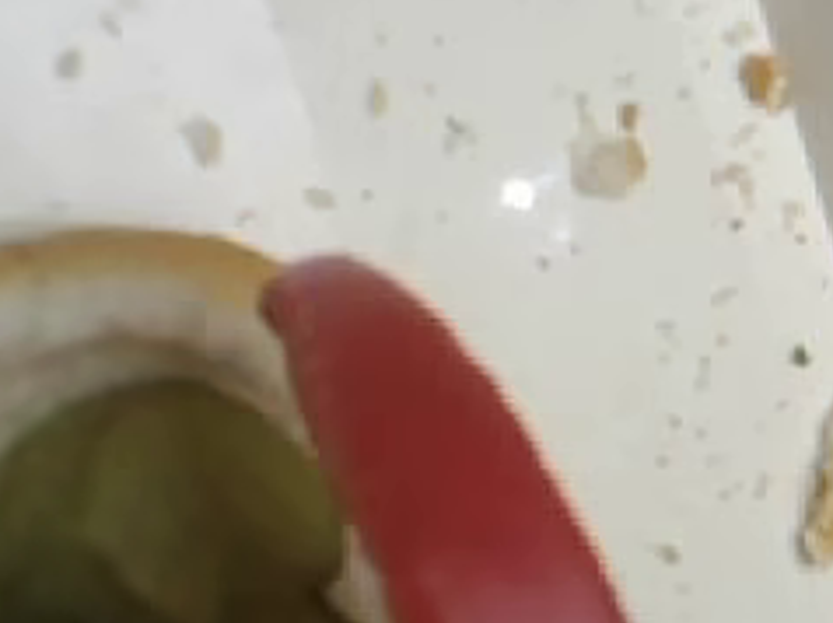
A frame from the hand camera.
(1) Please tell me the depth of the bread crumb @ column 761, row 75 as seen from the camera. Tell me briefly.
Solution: The depth of the bread crumb @ column 761, row 75 is 187mm.
